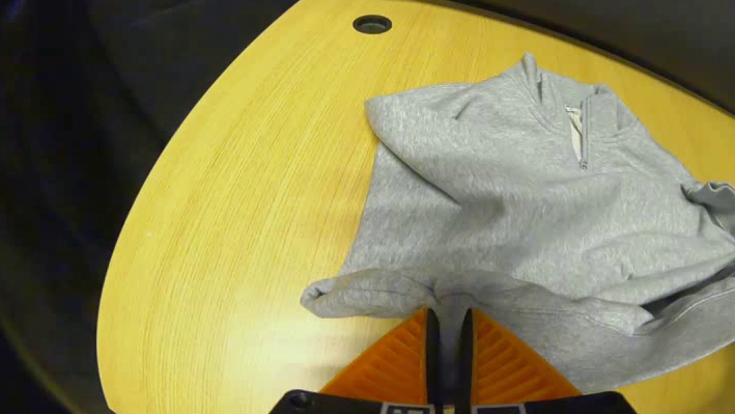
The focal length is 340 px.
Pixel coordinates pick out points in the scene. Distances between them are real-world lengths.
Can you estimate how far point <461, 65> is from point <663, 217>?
About 303 mm

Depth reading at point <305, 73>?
About 344 mm

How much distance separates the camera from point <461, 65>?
About 355 mm

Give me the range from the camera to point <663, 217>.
About 223 mm

